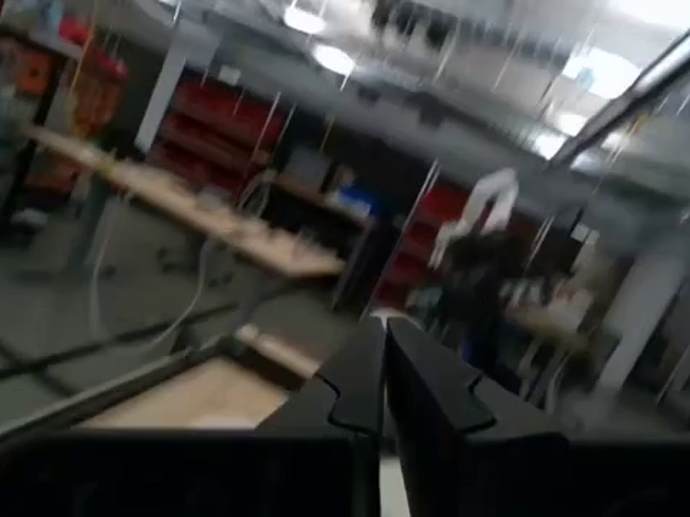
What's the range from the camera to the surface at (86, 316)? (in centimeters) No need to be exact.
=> 263 centimeters
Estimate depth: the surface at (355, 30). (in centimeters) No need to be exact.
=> 436 centimeters
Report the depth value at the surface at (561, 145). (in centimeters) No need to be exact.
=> 427 centimeters
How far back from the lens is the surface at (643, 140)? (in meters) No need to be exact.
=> 3.97 meters
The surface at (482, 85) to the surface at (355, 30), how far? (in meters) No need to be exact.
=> 1.28 meters
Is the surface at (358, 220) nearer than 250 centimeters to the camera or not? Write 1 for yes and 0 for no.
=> 0
